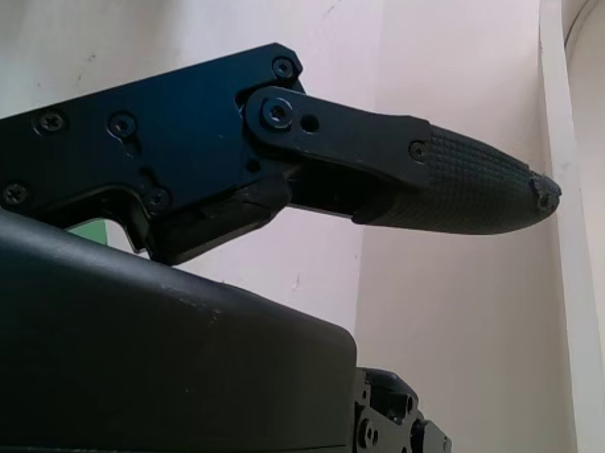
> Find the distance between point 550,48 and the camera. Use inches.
Approximately 30.0 inches.
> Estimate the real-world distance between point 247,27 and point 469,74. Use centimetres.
They're about 66.0 centimetres apart.
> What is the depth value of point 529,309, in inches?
The depth is 29.5 inches.
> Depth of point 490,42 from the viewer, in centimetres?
Point 490,42 sits about 98.1 centimetres away.
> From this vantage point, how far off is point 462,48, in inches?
It's about 38.8 inches away.
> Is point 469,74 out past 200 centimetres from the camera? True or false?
false
